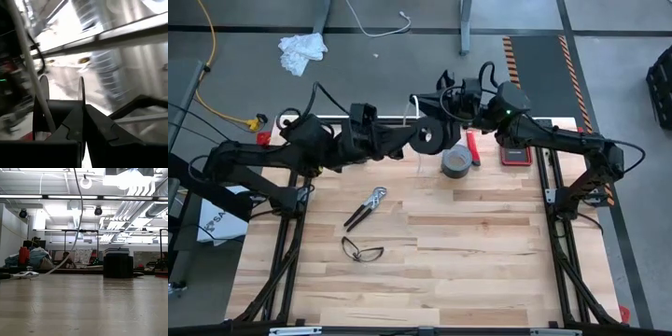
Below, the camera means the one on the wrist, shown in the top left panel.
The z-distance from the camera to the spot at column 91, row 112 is 90 millimeters.
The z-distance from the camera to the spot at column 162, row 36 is 1157 millimeters.
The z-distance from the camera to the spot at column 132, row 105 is 747 millimeters.
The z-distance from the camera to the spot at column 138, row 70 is 2676 millimeters.
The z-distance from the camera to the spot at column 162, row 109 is 683 millimeters.
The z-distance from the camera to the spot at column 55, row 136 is 61 millimeters.
